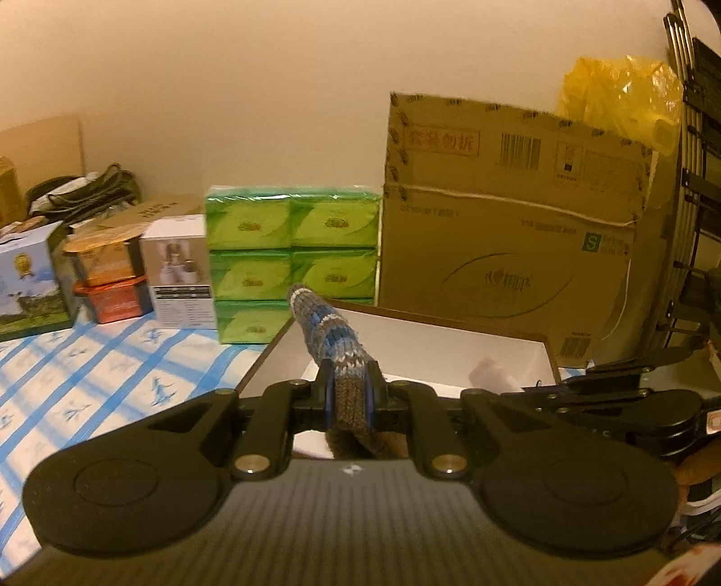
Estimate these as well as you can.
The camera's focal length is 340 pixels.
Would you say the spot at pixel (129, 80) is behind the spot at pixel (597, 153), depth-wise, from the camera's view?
yes
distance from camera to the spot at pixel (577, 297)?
about 44.4 centimetres
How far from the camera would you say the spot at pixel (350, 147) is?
about 97.7 centimetres
